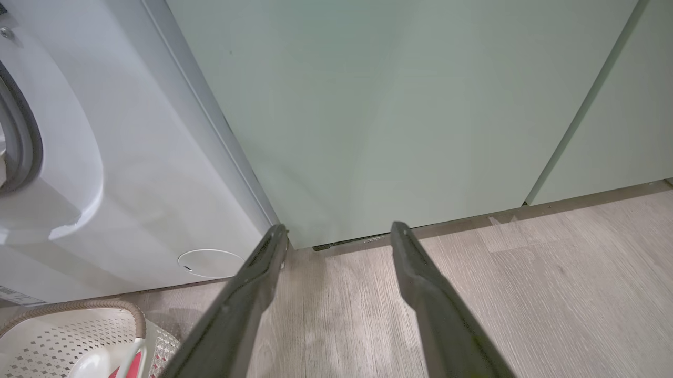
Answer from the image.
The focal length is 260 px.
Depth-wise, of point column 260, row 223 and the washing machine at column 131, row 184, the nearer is the washing machine at column 131, row 184.
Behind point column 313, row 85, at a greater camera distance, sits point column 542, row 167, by 14 cm.
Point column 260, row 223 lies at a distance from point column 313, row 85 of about 24 cm.
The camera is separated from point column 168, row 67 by 21 cm.
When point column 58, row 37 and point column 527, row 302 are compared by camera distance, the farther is point column 527, row 302.
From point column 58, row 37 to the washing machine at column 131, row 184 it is 16 cm.
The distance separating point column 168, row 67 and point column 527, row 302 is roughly 60 cm.
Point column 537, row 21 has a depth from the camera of 22 cm.
